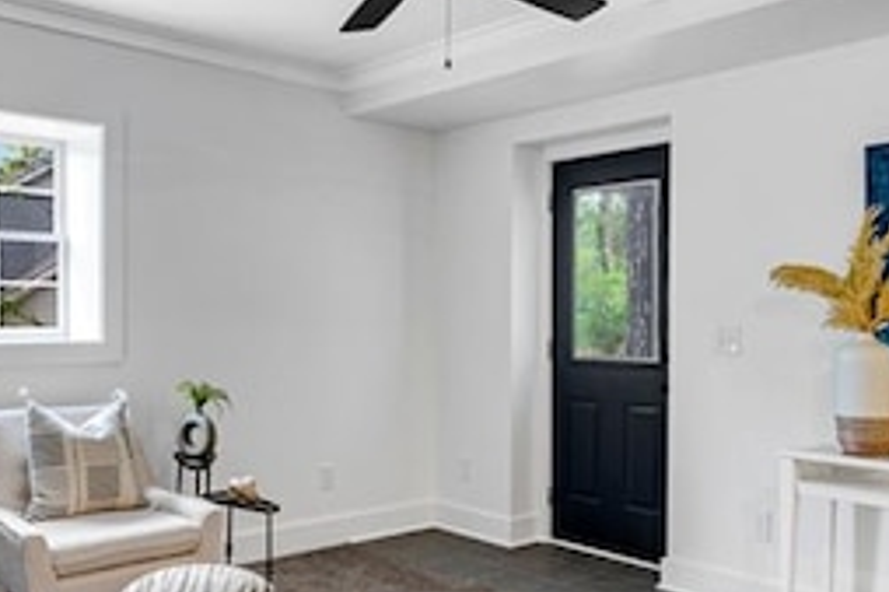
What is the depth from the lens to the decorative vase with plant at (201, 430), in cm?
418.8
